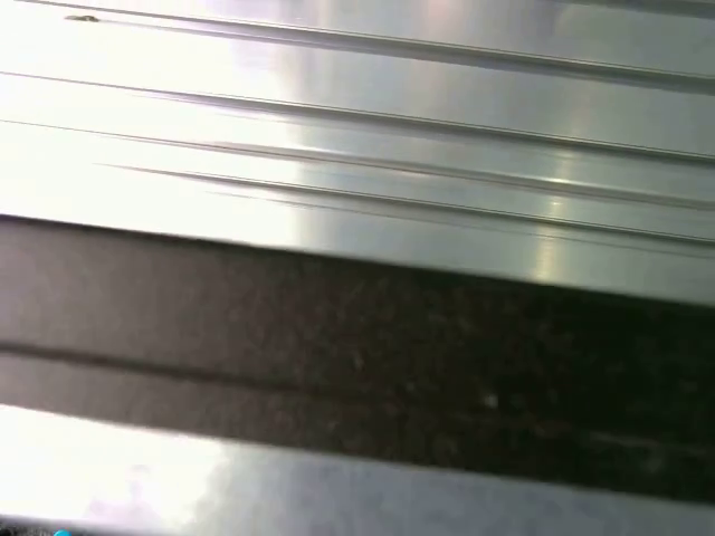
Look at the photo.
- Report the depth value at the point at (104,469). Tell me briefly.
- It's roughly 6.8 in from the lens.
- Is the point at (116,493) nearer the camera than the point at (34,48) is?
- yep
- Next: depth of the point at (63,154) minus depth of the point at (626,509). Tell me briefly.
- The gap is 1.7 in.
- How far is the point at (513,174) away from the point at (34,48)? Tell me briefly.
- The distance is about 9.3 in.
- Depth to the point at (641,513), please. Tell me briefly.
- 6.5 in.
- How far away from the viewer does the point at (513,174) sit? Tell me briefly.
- Roughly 7.8 in from the viewpoint.
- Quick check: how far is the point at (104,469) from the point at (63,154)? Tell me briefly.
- Roughly 5.7 in in a straight line.
